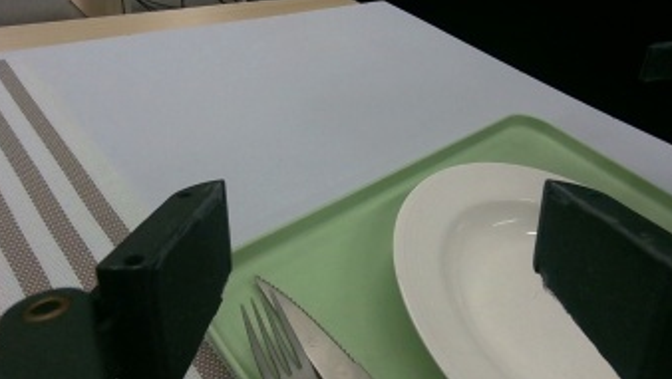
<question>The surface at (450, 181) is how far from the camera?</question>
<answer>Approximately 289 millimeters</answer>
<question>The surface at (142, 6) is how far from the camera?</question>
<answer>Approximately 1887 millimeters</answer>
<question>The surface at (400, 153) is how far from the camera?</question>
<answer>Approximately 368 millimeters</answer>
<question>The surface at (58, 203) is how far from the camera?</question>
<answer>Approximately 264 millimeters</answer>
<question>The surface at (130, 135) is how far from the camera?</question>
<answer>Approximately 321 millimeters</answer>
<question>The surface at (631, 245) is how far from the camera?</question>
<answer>Approximately 78 millimeters</answer>
